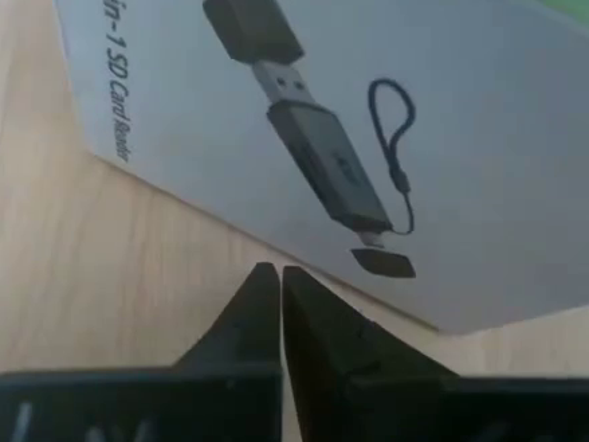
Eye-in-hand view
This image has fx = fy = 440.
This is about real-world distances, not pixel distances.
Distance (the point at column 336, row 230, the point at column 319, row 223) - 4 mm
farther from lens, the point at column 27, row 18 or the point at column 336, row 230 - the point at column 27, row 18
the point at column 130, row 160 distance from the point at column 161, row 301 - 38 mm
